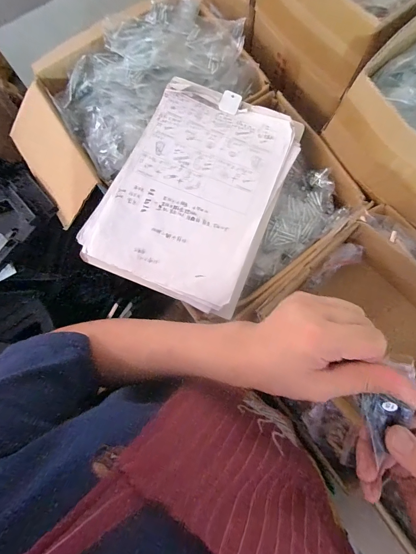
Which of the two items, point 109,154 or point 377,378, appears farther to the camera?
point 109,154

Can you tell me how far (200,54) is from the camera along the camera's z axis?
1.536 ft

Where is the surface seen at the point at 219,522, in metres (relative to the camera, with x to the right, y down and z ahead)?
(0.008, 0.151, 0.193)

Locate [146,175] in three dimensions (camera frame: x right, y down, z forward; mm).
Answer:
(-90, -151, 423)

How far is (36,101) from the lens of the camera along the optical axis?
48.9 cm

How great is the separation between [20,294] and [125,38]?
18.36 inches

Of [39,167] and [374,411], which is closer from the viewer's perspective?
[374,411]

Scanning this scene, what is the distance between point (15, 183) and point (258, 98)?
1.468 feet

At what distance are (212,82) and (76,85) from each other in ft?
0.771

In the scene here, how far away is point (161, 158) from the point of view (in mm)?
428

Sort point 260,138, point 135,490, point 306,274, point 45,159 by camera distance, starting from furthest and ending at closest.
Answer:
point 45,159 → point 260,138 → point 306,274 → point 135,490

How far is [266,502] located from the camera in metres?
0.224

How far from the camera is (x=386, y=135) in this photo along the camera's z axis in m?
0.336

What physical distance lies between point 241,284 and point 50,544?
29.8cm

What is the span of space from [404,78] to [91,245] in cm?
48.1

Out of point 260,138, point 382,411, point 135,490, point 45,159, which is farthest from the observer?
point 45,159

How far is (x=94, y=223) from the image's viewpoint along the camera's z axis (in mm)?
416

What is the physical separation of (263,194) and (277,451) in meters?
0.312

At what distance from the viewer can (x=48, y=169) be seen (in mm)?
528

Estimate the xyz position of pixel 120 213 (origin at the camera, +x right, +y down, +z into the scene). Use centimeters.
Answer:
(-12.4, -9.3, 41.7)

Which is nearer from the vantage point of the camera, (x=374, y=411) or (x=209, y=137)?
(x=374, y=411)

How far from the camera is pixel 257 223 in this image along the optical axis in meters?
0.405

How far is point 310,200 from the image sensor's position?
0.452 m
